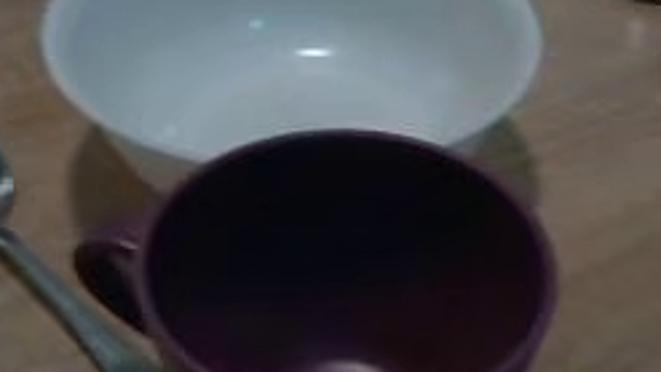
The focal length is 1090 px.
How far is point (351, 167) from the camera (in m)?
0.287
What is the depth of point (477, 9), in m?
0.395
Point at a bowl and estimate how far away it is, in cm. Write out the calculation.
Pixel: (212, 33)
Edges: (45, 66), (531, 9)
Apparent size = √((531 - 45)² + (66 - 9)²) = 489 px
True size ≈ 16.5 cm
Distance = focal length × true size / apparent size = 1090 × 16.5 / 489 = 36.8 cm
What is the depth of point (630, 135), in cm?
40.1
